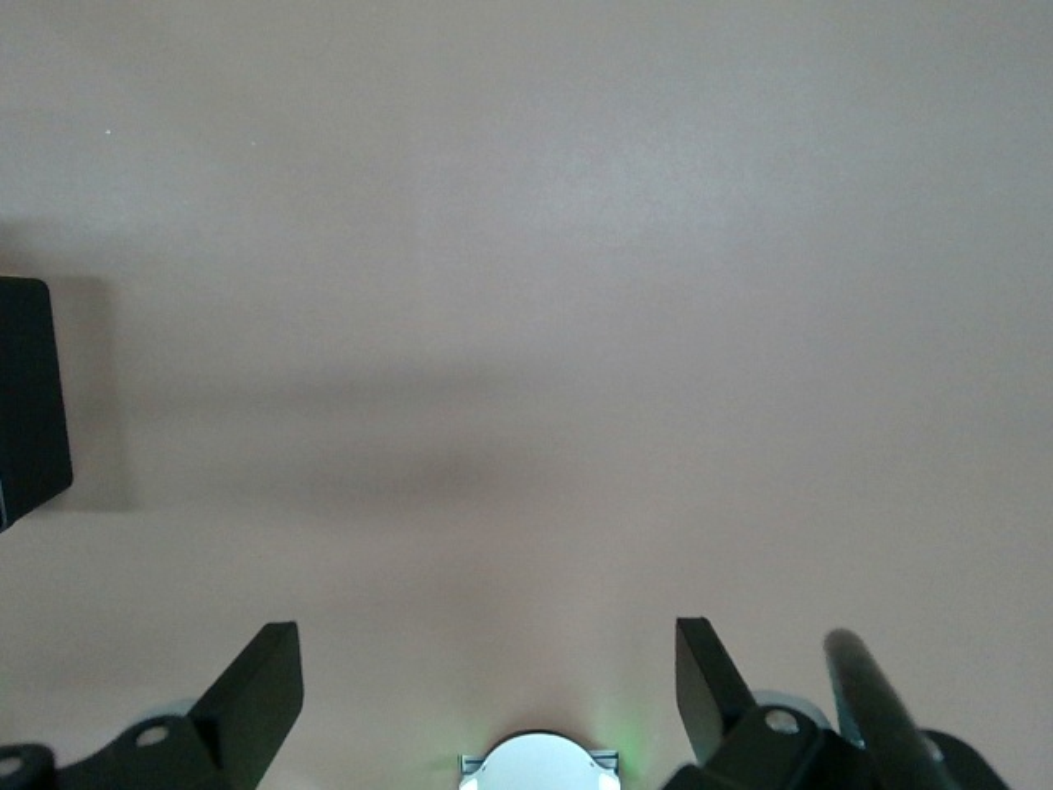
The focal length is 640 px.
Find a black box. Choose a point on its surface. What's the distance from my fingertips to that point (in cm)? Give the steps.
Where the fingertips would meet: at (488, 629), depth ≈ 16.4 cm
Black box: at (35, 440), depth ≈ 61.8 cm
Forward = object depth − fingertip depth = 61.8 − 16.4 = 45.4 cm
Right of the fingertips ≈ -47.5 cm
Down from the fingertips ≈ -1.8 cm
Distance = √(forward² + right² + down²) = √(45.4² + (-47.5)² + (-1.8)²) = 65.7 cm
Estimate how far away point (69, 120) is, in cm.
61.2
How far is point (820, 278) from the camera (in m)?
0.63
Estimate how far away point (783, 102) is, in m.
0.60
